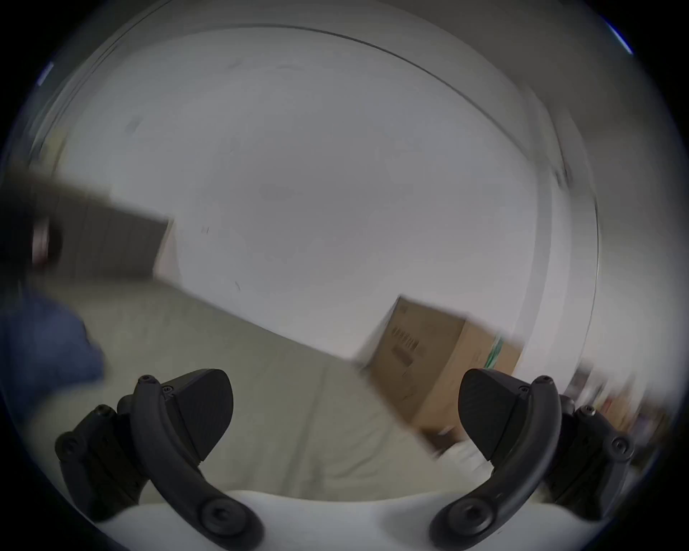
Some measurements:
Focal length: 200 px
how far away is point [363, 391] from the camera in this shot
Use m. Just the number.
0.854
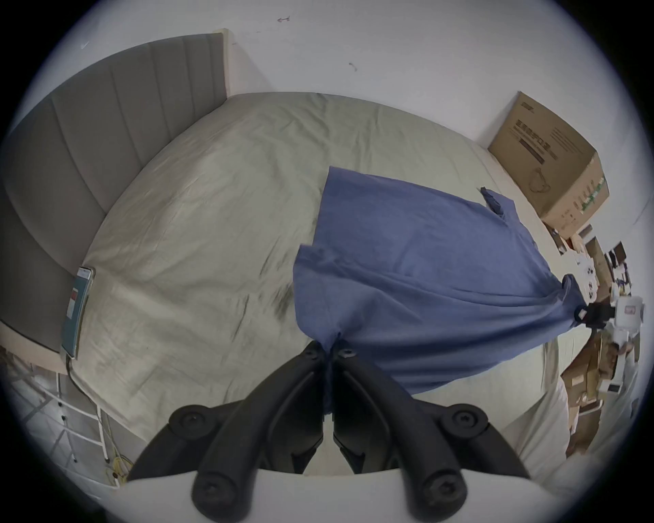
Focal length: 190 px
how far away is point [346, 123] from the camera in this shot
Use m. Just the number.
0.482
